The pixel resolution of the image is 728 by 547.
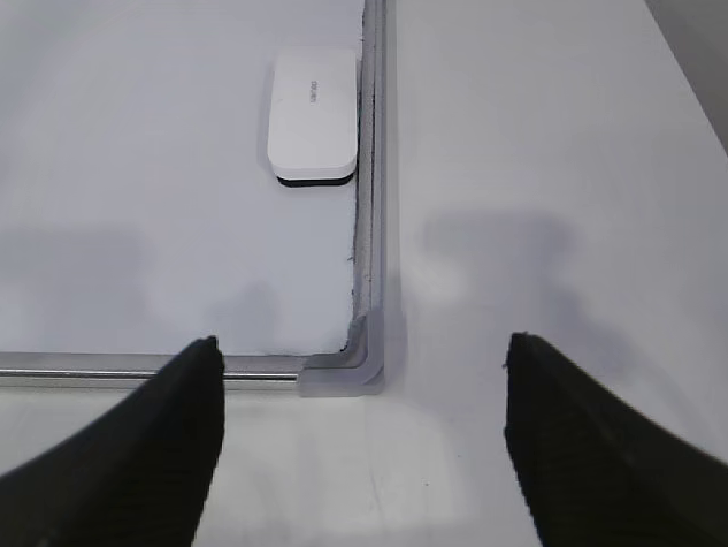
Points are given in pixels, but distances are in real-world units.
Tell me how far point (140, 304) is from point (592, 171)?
32.4 cm

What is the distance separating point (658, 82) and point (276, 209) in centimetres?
33.6

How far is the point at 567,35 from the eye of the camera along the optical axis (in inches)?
19.79

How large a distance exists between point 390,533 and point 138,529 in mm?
223

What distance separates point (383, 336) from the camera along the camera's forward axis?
1.046 ft

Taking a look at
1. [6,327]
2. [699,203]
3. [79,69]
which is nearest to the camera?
[6,327]

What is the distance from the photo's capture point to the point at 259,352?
325 mm

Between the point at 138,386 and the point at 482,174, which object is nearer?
the point at 138,386

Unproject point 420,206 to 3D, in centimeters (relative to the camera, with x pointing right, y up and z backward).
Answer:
(4.0, 4.7, -39.4)

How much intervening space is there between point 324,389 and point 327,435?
24 mm

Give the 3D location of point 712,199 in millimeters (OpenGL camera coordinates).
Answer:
(244, 52, -396)

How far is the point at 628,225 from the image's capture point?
384 millimetres

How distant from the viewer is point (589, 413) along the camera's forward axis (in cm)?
8.6

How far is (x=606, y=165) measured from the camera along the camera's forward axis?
415mm

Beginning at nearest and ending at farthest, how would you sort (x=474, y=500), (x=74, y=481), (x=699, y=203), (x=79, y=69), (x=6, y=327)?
1. (x=74, y=481)
2. (x=474, y=500)
3. (x=6, y=327)
4. (x=699, y=203)
5. (x=79, y=69)

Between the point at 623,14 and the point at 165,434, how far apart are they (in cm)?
57.4

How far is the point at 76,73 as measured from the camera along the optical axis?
469 millimetres

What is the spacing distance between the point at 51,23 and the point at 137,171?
22.0 cm

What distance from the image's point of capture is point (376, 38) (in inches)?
19.23

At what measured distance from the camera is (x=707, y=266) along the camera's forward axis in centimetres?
36.5

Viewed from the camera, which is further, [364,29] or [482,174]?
[364,29]

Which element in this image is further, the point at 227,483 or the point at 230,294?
the point at 230,294

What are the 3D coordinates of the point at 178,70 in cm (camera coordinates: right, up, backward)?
(-15.5, 16.9, -47.0)
